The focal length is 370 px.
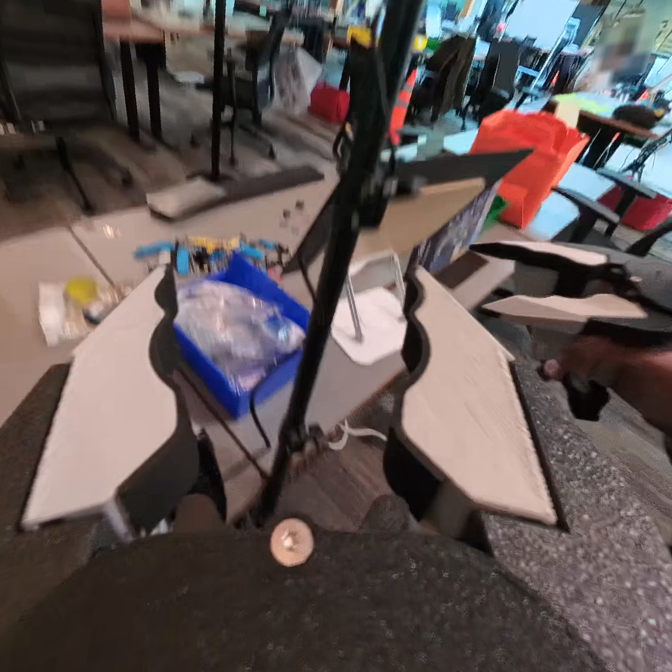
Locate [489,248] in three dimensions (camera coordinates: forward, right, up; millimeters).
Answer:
(345, 133, 82)

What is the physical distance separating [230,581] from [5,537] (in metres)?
0.035

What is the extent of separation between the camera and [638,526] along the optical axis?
0.066 metres

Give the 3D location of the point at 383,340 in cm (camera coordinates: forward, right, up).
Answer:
(83.3, 9.4, 0.0)

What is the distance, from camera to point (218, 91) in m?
1.879

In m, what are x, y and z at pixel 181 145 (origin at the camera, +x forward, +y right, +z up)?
(2.684, -1.229, 1.514)

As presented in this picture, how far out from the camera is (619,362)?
319mm

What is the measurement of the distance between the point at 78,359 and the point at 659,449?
2.267 m

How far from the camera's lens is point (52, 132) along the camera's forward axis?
1629 mm

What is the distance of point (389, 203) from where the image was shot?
583 mm

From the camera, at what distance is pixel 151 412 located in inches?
2.88

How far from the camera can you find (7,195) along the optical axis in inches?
71.59

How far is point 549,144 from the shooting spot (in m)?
1.214

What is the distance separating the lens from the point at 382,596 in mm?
51

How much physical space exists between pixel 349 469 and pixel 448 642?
137.9cm
